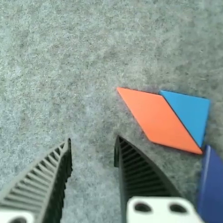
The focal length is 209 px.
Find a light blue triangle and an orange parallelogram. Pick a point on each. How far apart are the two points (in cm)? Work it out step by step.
Light blue triangle: at (189, 114), depth ≈ 14.6 cm
Orange parallelogram: at (158, 122), depth ≈ 14.8 cm
Gap across the image ≈ 2.1 cm
Depth gap = 14.8 − 14.6 = 0.2 cm
Total distance = √(gap across the image² + depth gap²) = √(2.1² + 0.2²) = 2.1 cm
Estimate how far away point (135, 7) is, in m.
0.18
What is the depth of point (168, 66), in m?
0.16
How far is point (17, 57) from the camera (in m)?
0.19
